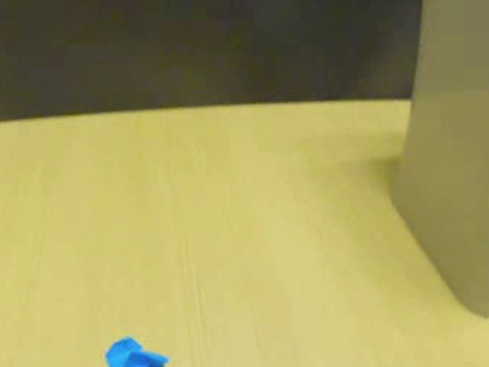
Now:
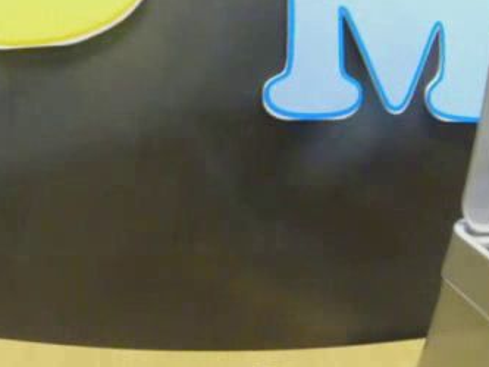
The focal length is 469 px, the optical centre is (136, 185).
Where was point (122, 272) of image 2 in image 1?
[68, 23]
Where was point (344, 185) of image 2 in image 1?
out of view
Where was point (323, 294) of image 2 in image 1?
[293, 39]
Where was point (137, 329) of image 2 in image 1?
[93, 91]
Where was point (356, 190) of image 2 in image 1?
out of view
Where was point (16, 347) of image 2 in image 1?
out of view
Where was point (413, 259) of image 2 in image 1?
out of view
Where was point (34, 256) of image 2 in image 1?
out of view
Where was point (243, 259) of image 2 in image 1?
out of view
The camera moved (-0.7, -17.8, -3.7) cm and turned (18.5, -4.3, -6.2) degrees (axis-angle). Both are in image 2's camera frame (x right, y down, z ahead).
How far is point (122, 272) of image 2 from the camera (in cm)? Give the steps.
Match in image 1: (68, 23)
Lens distortion: too large to triangulate
Depth by eye ≈ 61.9 cm
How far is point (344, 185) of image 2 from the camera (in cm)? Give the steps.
Match in image 1: out of view, so can't triangulate
Depth by eye ≈ 57.3 cm
